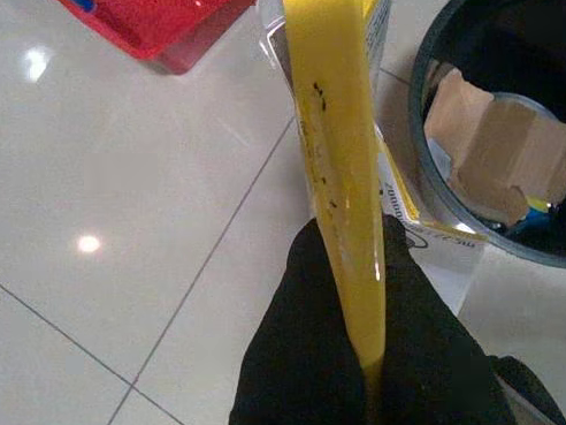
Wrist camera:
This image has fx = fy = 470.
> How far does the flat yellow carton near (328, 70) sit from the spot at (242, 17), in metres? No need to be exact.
0.64 metres.
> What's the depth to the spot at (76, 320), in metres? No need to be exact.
0.68 metres.
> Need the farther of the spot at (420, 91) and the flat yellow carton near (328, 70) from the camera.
The spot at (420, 91).
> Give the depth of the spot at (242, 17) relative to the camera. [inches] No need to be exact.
25 inches.
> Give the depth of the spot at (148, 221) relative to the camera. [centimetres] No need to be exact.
66 centimetres.
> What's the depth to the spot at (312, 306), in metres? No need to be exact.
0.06 metres.
